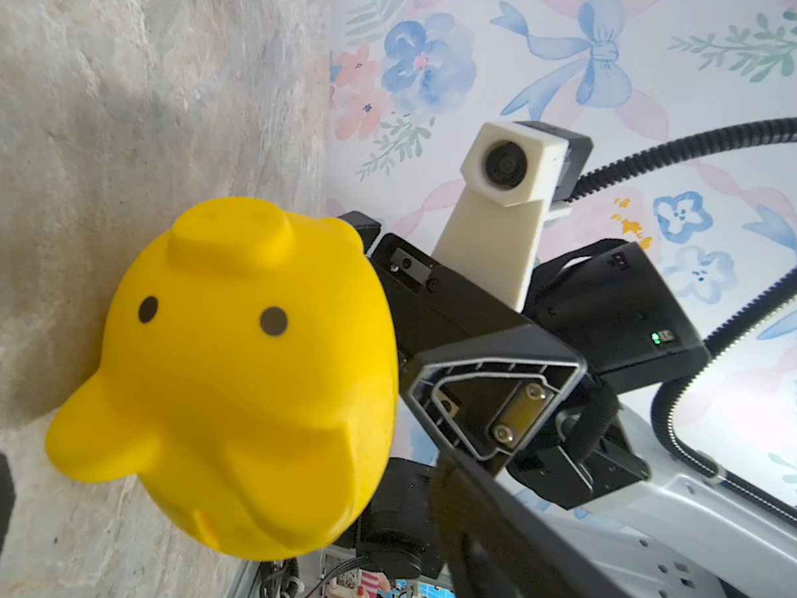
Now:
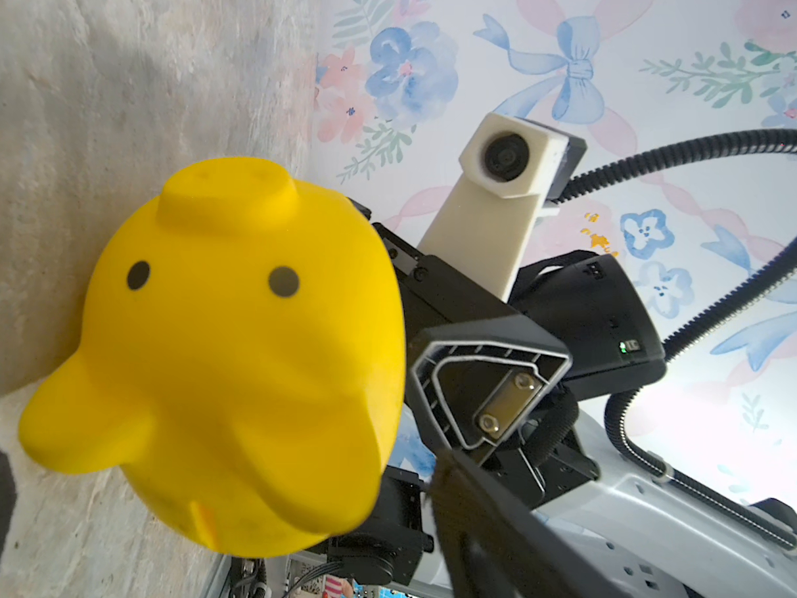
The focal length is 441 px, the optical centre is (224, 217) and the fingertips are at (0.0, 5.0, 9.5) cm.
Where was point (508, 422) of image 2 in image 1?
[522, 431]
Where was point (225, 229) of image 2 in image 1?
[224, 270]
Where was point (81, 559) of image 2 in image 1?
[113, 553]
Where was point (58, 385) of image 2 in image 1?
[79, 405]
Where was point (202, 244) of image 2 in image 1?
[204, 283]
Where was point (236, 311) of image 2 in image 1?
[231, 347]
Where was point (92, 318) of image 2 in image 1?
[110, 346]
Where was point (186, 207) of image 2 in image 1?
[191, 250]
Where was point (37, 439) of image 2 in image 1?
[60, 451]
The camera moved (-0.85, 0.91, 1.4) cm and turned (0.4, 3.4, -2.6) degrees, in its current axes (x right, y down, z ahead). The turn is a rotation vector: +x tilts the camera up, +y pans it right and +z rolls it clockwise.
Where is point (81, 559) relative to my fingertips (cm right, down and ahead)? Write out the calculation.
Match in image 1: (113, 553)
Lens distortion: small, but non-square pixels can throw off triangulation
Estimated depth ≈ 14.9 cm
Right of the camera ≈ -4.8 cm
Down from the camera ≈ 10.8 cm
Offset = (right, down, depth) - fingertips = (-4.8, 10.8, 14.9) - (0.0, 5.0, 9.5) = (-4.8, 5.8, 5.4) cm
Between the fingers? no
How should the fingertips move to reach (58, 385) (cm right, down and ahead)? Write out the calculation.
Match in image 1: (79, 405)
Lens distortion: small, but non-square pixels can throw off triangulation
Estimated depth ≈ 10.4 cm
Right of the camera ≈ -3.9 cm
Down from the camera ≈ 3.7 cm
Offset = (right, down, depth) - fingertips = (-3.9, 3.7, 10.4) - (0.0, 5.0, 9.5) = (-3.9, -1.3, 0.9) cm
Between the fingers? maybe
